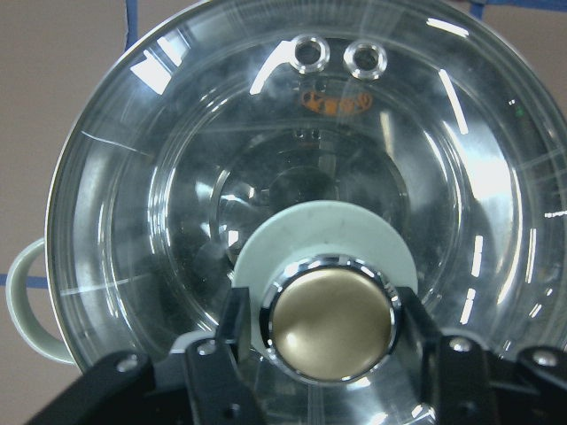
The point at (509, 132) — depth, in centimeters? 17.1cm
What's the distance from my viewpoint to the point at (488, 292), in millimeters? 192mm
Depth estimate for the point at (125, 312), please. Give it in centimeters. 19.6cm
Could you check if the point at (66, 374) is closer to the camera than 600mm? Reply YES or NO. YES
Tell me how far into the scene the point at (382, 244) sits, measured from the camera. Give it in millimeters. 144mm
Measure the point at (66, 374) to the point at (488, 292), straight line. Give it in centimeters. 34.0cm
